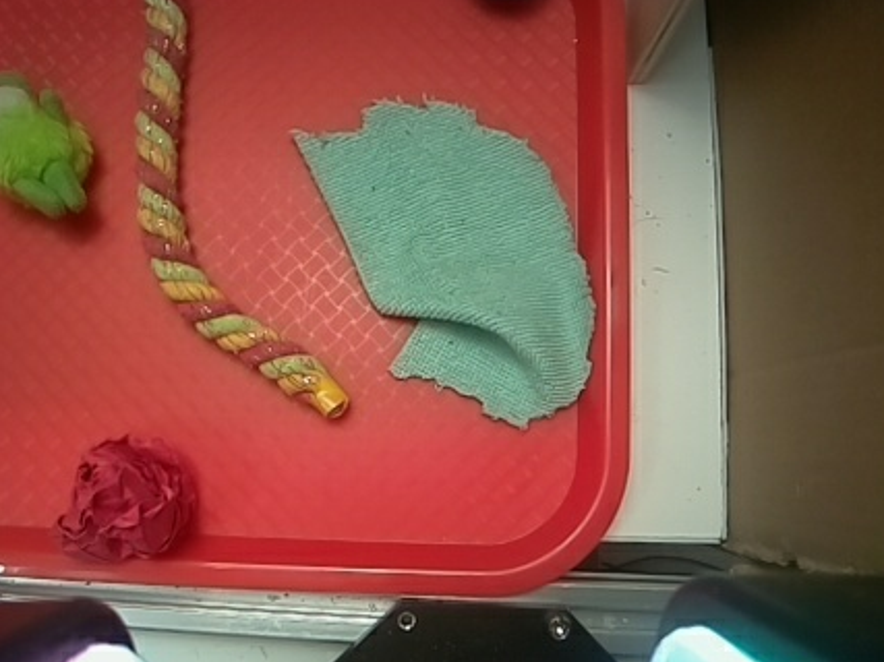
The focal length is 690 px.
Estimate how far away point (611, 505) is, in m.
0.274
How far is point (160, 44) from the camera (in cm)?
28.8
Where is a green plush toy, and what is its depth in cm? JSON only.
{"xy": [25, 143], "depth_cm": 26.7}
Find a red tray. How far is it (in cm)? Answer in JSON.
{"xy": [433, 493], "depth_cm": 28.3}
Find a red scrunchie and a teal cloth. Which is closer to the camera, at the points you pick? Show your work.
Red scrunchie: pixel (127, 501), depth ~ 25.2 cm
Teal cloth: pixel (473, 255), depth ~ 28.6 cm
Compare the depths: 25.2 < 28.6
Closer to the camera: red scrunchie
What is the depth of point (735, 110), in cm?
28.0
